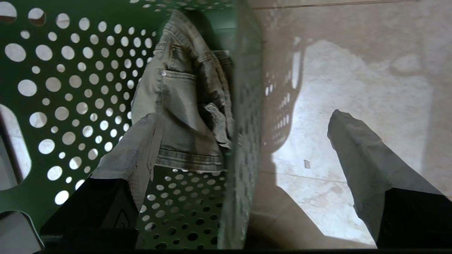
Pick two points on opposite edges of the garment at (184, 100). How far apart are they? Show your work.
Real size ≈ 25.5 cm
Opposite edges: (176, 168), (194, 26)
Apparent size = √((194 - 176)² + (168 - 26)²) = 143 px
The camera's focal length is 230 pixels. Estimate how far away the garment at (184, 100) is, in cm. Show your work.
Distance = focal length · real size / apparent size = 230 · 25.5 / 143 = 41.0 cm
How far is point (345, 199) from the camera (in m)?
0.486
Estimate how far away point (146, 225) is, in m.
0.389
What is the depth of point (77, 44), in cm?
32.9
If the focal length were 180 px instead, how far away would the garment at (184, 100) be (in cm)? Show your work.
Distance = focal length · real size / apparent size = 180 · 25.5 / 143 = 32.1 cm
